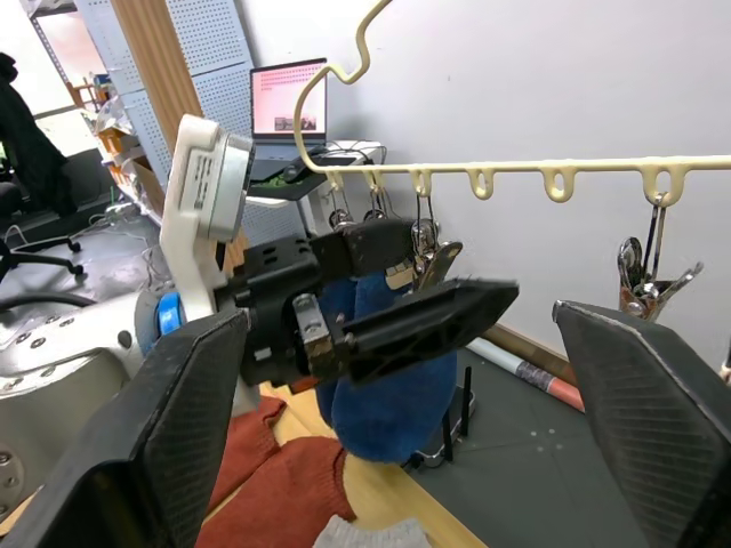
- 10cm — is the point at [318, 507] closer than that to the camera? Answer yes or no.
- no
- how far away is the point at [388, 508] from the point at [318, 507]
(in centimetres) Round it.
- Around 5cm.
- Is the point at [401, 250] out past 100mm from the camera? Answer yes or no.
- yes
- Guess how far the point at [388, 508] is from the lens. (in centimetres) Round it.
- Roughly 32cm from the viewpoint.
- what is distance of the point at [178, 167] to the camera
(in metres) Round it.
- About 0.16m from the camera.
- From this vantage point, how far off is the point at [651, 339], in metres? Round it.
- 0.07m or so.
